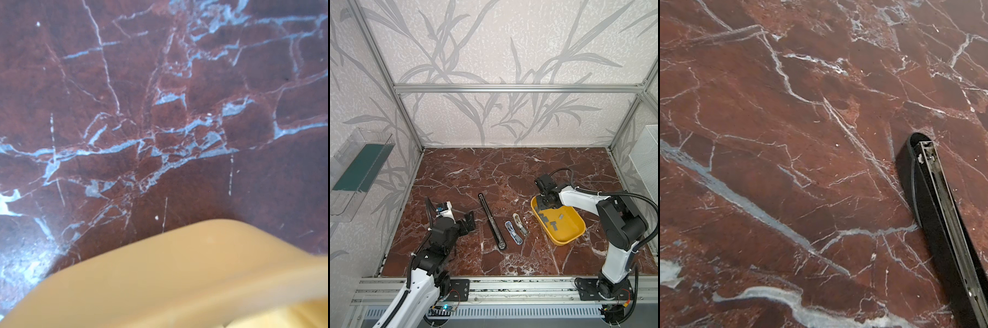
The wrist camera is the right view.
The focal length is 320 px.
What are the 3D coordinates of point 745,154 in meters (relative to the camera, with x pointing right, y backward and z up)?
(-0.050, -0.225, 0.005)

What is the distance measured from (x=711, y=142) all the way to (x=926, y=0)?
0.319 metres

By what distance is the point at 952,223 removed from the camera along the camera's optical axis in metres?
0.209

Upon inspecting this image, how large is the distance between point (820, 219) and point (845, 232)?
19 millimetres

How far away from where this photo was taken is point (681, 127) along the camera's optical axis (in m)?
0.223

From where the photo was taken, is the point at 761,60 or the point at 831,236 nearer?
the point at 831,236

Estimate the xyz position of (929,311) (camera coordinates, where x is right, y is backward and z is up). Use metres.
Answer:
(0.073, -0.206, -0.095)

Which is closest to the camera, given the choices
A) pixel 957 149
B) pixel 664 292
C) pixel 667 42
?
pixel 664 292

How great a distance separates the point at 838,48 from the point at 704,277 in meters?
0.210

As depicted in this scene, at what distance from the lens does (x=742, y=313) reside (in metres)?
0.181

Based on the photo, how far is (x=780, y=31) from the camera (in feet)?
0.947

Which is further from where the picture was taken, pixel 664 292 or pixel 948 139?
pixel 948 139

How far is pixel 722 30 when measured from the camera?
27.0 centimetres

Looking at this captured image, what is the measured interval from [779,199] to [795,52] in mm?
129

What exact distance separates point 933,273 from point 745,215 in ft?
0.442

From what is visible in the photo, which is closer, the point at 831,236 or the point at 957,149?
the point at 831,236

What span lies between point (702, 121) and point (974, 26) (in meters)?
0.358

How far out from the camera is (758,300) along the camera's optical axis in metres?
0.186

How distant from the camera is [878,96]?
286 mm

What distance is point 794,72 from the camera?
27.1 centimetres

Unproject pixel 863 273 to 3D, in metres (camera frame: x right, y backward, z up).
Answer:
(0.027, -0.207, -0.068)

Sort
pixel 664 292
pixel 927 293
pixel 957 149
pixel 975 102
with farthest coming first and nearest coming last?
pixel 975 102, pixel 957 149, pixel 927 293, pixel 664 292

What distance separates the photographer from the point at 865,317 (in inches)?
7.66
